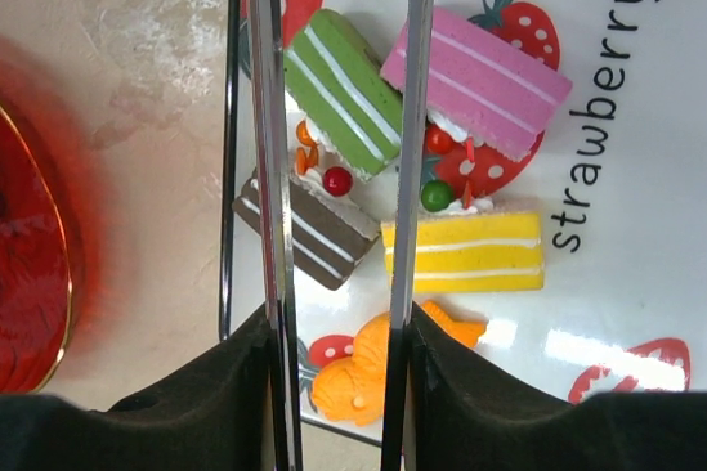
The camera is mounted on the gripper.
- Suppose the lens faces south horizontally: is the yellow cake more to the west or east of the image centre?
(A) west
(B) east
- (A)
- Which side of the white strawberry-print tray near x=634, y=173 do I nudge, right or left, so it ends up closer to the middle of the image?
(A) left
(B) right
- (B)
